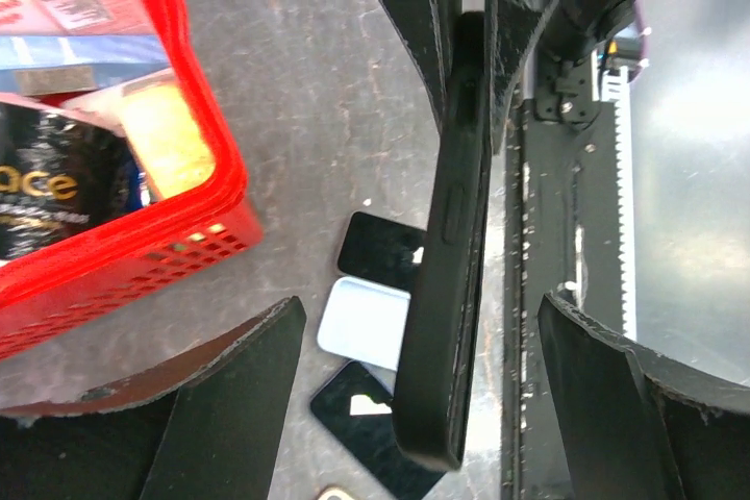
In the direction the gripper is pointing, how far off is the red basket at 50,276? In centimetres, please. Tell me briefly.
About 4.7 cm, forward only.
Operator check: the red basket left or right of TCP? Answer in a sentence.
I'm going with left.
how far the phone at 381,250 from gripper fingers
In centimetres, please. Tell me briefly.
Estimated at 32.3 cm.
